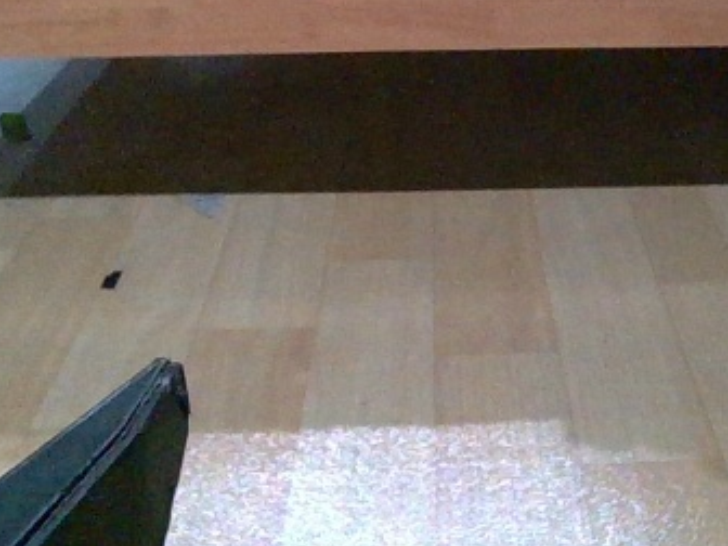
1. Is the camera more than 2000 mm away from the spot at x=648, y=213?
no
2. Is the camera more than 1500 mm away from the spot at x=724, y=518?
no
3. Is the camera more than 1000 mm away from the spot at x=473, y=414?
no
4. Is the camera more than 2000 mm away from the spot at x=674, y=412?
no
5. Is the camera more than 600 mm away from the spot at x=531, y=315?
yes
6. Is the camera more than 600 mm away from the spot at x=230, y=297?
yes
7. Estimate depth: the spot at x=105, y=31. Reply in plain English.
961 mm, roughly.
